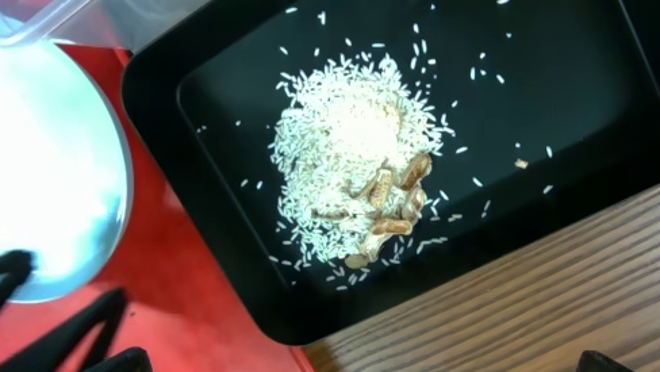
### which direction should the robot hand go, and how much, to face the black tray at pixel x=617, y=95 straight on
14 cm to the right and 3 cm up

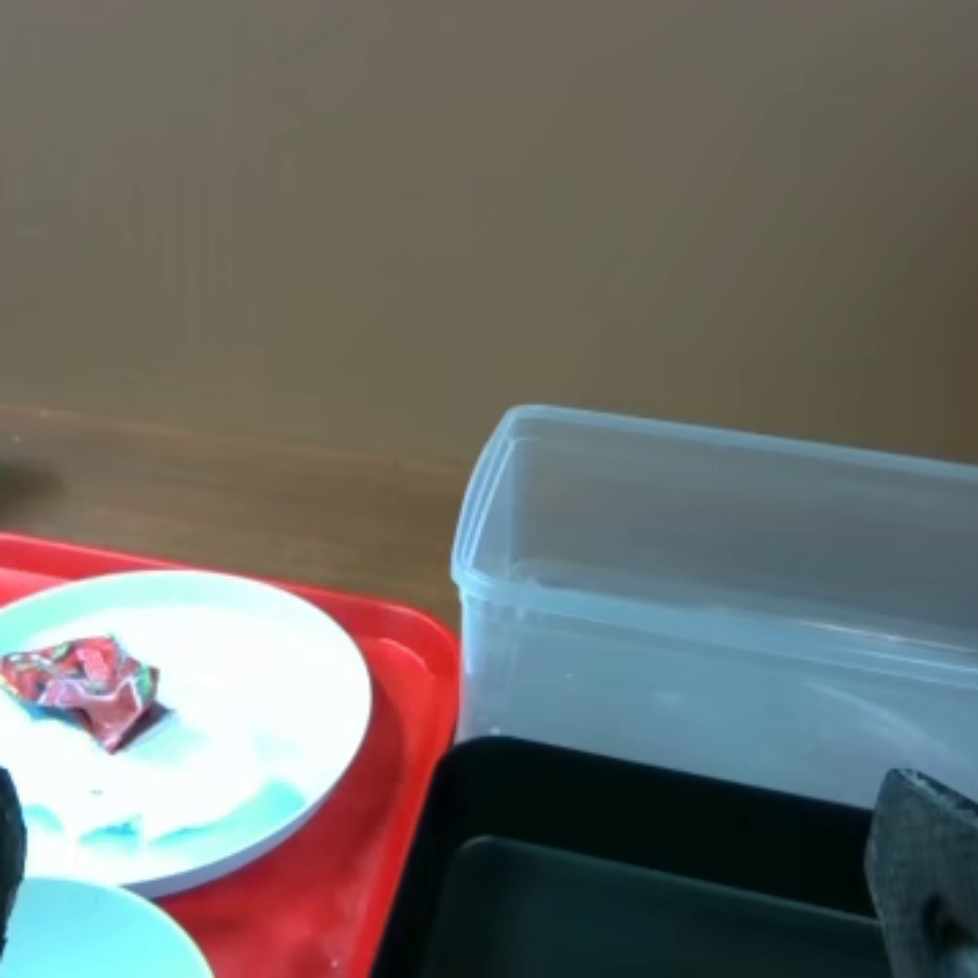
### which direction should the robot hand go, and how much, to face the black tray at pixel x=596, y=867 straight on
5 cm to the right and 19 cm down

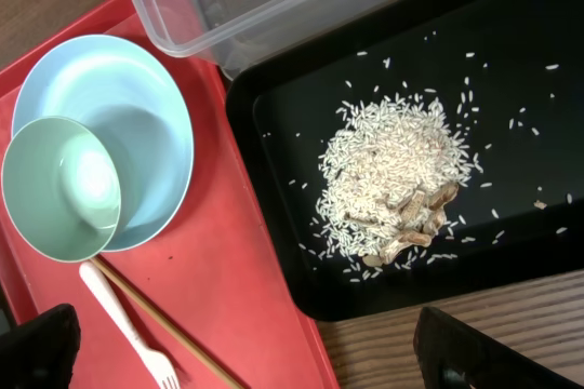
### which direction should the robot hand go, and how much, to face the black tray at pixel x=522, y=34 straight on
18 cm to the right and 7 cm up

